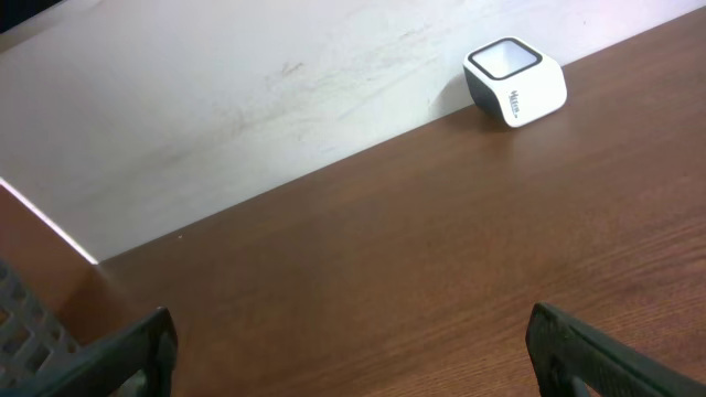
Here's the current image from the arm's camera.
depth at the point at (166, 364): 9.2cm.
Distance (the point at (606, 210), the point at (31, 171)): 85.2cm.
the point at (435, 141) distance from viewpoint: 54.6cm.
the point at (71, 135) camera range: 59.8cm.
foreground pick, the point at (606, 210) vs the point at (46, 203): The point at (606, 210).
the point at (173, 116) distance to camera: 59.2cm.
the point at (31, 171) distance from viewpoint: 62.5cm.
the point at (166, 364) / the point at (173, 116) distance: 58.7cm.
